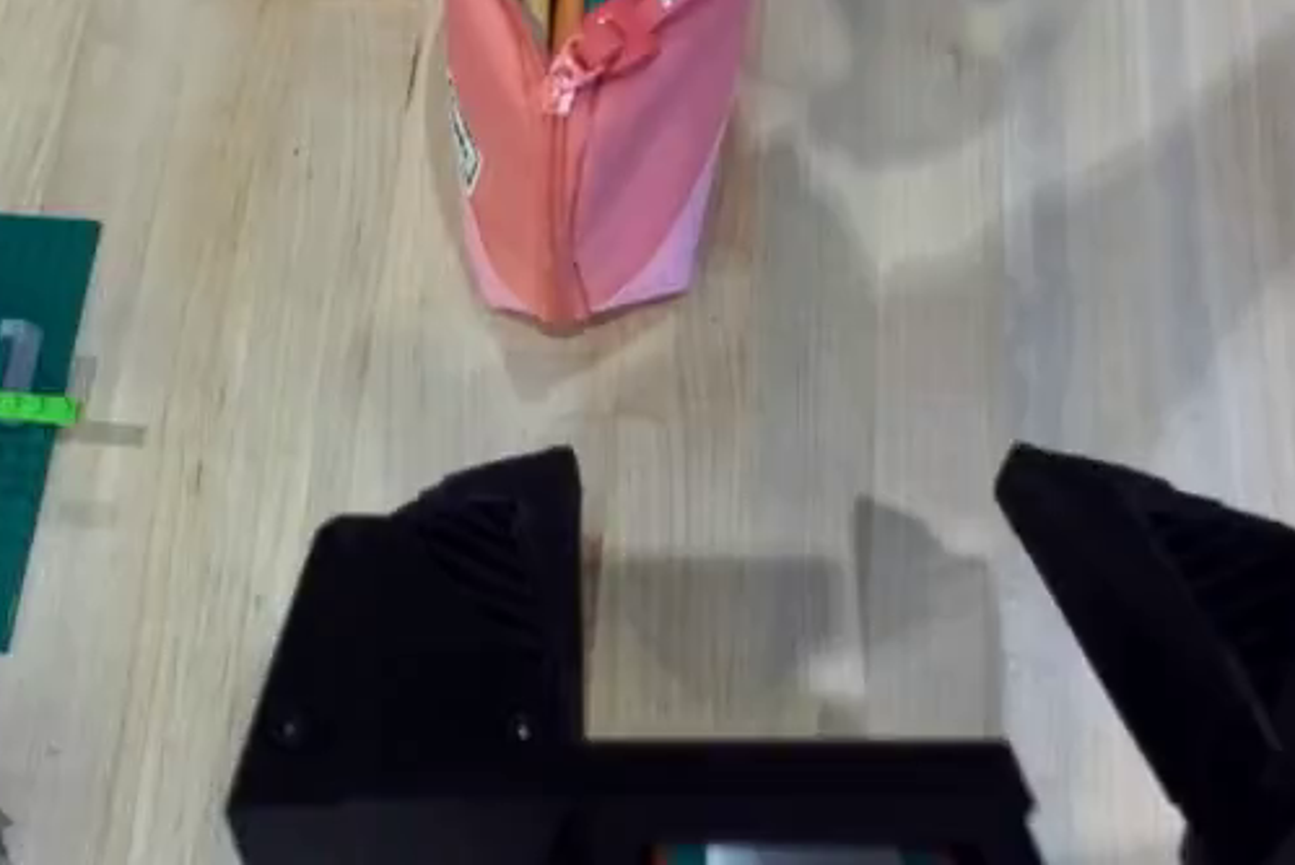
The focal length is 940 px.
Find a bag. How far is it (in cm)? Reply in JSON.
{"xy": [587, 125], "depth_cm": 26.6}
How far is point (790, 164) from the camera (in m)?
0.358
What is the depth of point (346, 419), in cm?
34.1
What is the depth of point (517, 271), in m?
0.314
